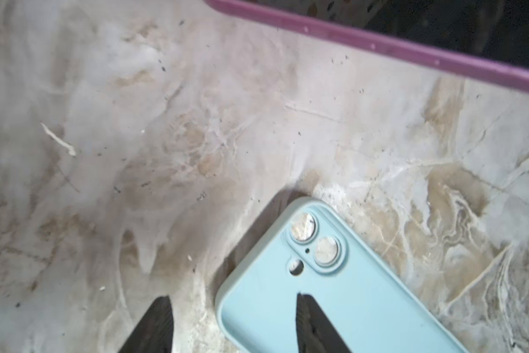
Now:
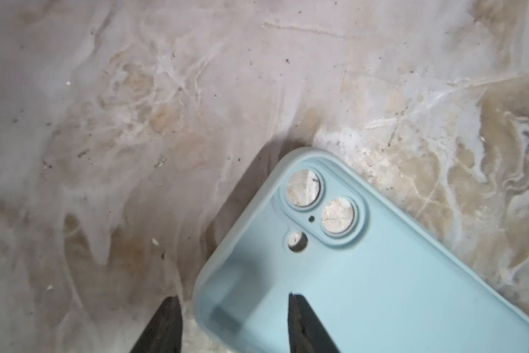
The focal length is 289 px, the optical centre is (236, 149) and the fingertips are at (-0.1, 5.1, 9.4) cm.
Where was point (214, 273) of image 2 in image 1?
[232, 287]
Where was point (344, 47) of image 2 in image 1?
[338, 128]
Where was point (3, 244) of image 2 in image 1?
[72, 249]
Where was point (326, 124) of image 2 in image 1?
[322, 181]
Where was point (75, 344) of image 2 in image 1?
[114, 338]
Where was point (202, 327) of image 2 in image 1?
[222, 331]
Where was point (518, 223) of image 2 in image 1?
[452, 268]
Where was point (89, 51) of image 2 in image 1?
[161, 110]
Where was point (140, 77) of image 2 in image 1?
[195, 133]
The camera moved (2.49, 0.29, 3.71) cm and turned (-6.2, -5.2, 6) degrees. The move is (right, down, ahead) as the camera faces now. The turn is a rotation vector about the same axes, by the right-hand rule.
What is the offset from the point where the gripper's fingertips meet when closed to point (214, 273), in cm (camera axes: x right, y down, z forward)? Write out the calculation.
Same point in image 1: (232, 287)
Lens distortion: small
With the camera's turn undone = (232, 287) rotated by (6.2, 5.2, -6) degrees = (270, 249)
Parallax in x = 270 - 214 = 56 px
Pixels from centre = 270 - 236 = 34 px
Depth = (focal length * move right - pixels from centre * move ahead) / parallax = (289 * 2.49 - 34 * 3.71) / 56 = (719.61 - 126.14) / 56 = 593.47 / 56 = 10.6 cm
Right of the camera ~ -0.8 cm
Down from the camera ~ 4.2 cm
Offset = (right, down, depth) - fingertips = (-0.8, 4.2, 10.6) - (-0.1, 5.1, 9.4) = (-0.7, -0.9, 1.2) cm
Between the fingers? maybe
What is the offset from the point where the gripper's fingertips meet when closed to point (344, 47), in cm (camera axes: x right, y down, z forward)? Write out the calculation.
Same point in image 1: (338, 128)
Lens distortion: small, but non-square pixels can throw off triangulation
Depth by eye ~ 10.7 cm
Right of the camera ~ 4.0 cm
Down from the camera ~ -3.5 cm
Offset = (right, down, depth) - fingertips = (4.0, -3.5, 10.7) - (-0.1, 5.1, 9.4) = (4.1, -8.6, 1.3) cm
Between the fingers? no
